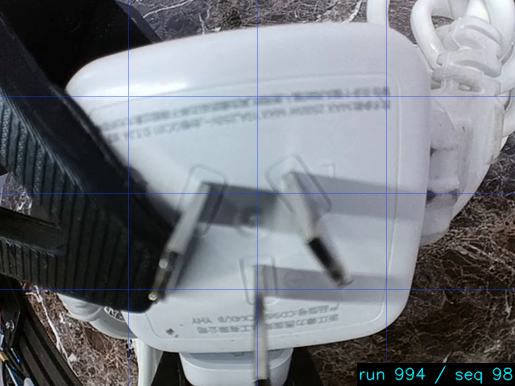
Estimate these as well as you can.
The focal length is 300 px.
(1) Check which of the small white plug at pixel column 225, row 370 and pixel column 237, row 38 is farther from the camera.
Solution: The small white plug at pixel column 225, row 370
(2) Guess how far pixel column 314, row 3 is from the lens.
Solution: 0.224m
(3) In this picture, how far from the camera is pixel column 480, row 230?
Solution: 0.128m
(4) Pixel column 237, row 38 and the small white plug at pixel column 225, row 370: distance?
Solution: 0.062m
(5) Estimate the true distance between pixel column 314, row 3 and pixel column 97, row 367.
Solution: 0.286m
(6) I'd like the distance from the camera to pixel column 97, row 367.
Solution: 0.069m
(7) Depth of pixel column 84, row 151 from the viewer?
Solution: 0.033m
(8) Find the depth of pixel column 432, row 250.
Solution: 0.137m
